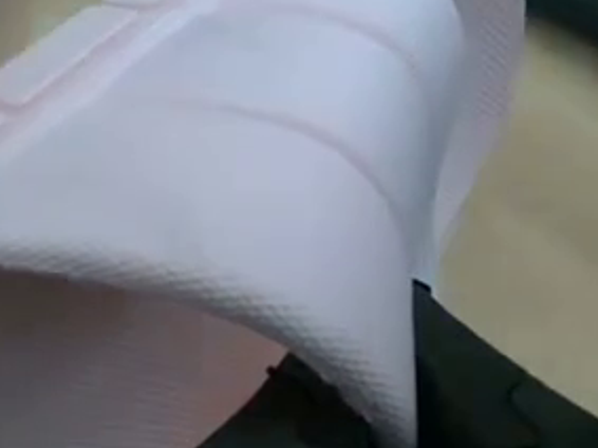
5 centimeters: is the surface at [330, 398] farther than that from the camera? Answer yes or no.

Yes.

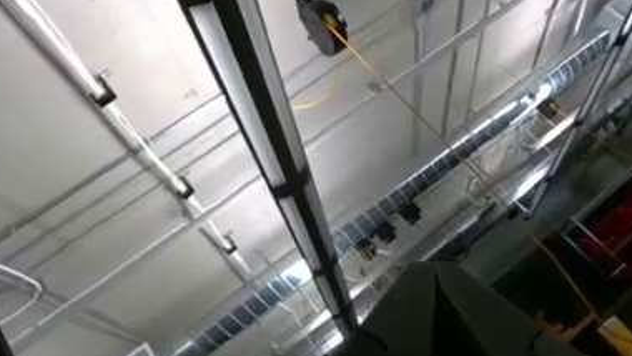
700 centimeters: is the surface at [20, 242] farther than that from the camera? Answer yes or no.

No.

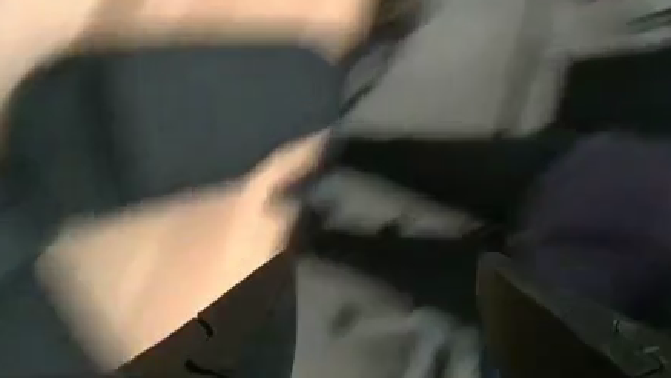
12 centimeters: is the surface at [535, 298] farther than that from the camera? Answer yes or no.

No.

